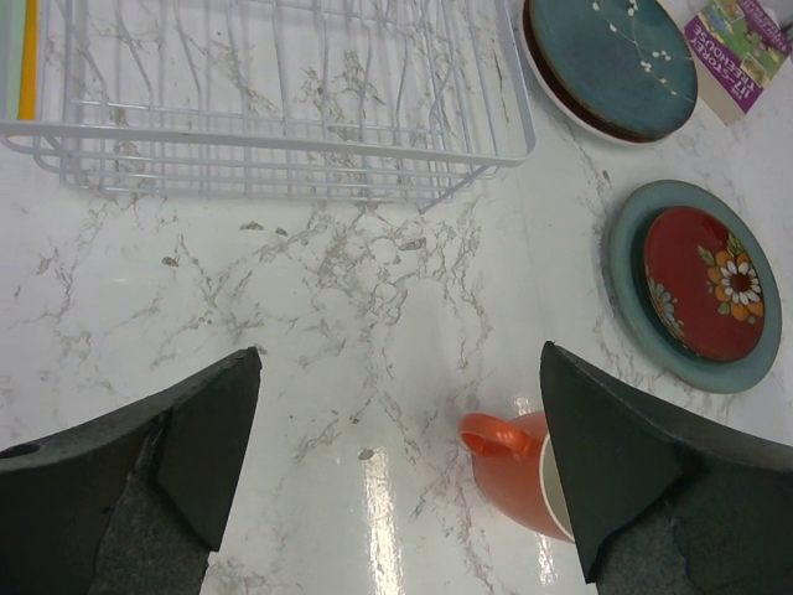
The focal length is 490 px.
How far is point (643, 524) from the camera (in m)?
0.085
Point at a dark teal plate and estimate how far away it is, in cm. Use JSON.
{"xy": [617, 55], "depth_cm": 52.7}
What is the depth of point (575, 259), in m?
0.455
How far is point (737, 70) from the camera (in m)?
0.597
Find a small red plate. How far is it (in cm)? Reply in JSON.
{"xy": [706, 291], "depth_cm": 48.1}
